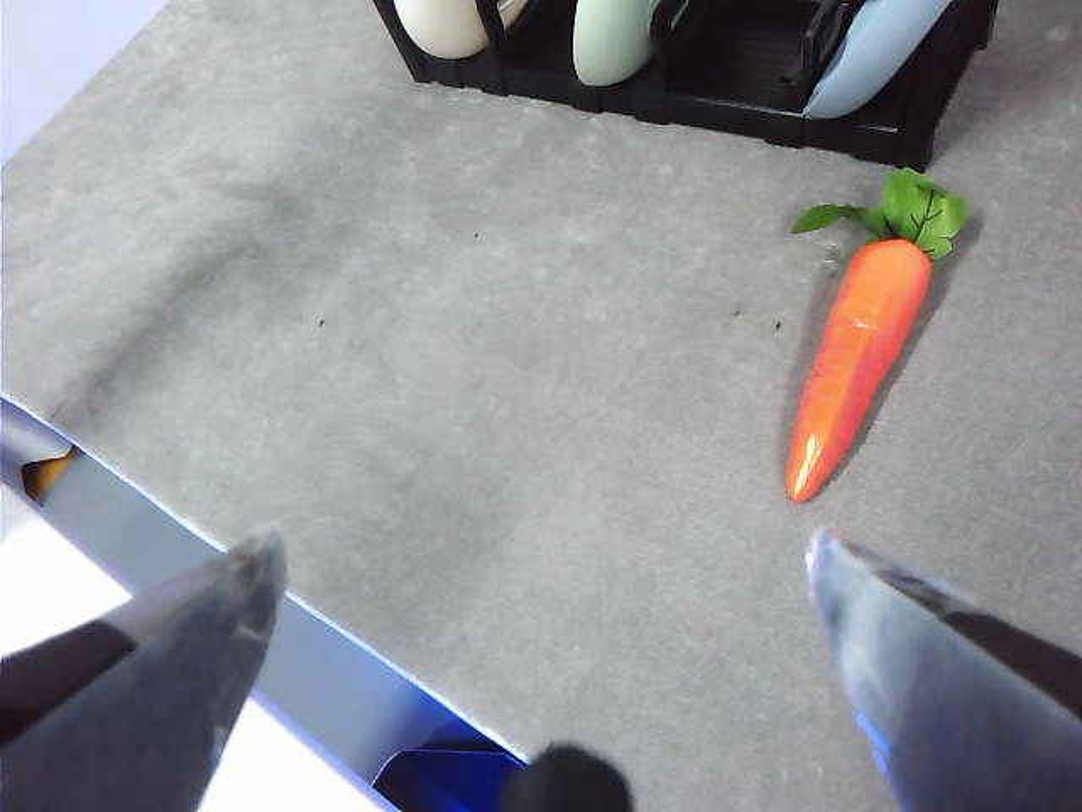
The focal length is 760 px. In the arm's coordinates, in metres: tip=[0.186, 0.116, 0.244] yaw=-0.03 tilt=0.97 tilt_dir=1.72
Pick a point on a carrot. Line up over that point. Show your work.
Carrot: pixel (918, 219)
Where the gripper would land: (686, 761)
Gap right in the image ≈ 0.144 m
Gap up in the image ≈ 0.243 m
Image right, in the arm's axes = (cos(yaw), sin(yaw)) = (cos(-0.03), sin(-0.03)) = (1.000, -0.030)
Image up, in the arm's axes = (-sin(yaw), cos(yaw)) = (0.030, 1.000)
Move = gap right × image right + gap up × image up = 0.144 × (1.000, -0.030) + 0.243 × (0.030, 1.000) = (0.151, 0.239) m
New position = tip + move = (0.186, 0.116) + (0.151, 0.239) = (0.337, 0.355) m
Length of the move = √(0.151² + 0.239²) = 0.283 m
Lined up already (within 0.02 m)? 0.283 ≥ 0.02, so no
